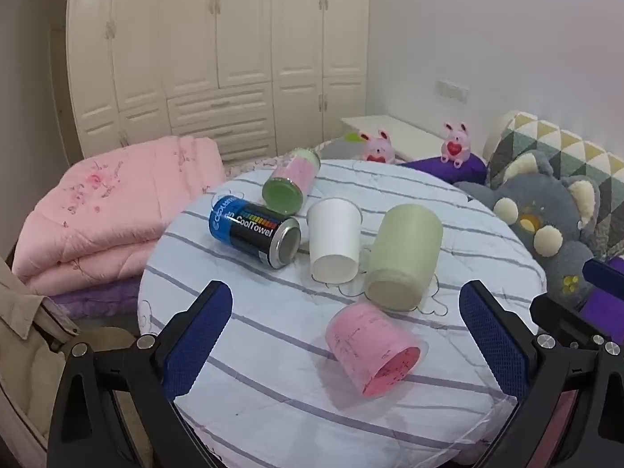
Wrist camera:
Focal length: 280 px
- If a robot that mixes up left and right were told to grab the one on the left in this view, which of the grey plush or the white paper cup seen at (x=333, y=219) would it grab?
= the grey plush
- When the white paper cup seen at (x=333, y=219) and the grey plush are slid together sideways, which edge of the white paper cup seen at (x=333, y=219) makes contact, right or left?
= right
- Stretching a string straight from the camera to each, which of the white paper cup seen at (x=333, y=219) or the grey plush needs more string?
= the grey plush
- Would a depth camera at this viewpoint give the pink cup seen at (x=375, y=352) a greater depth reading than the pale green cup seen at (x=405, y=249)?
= no
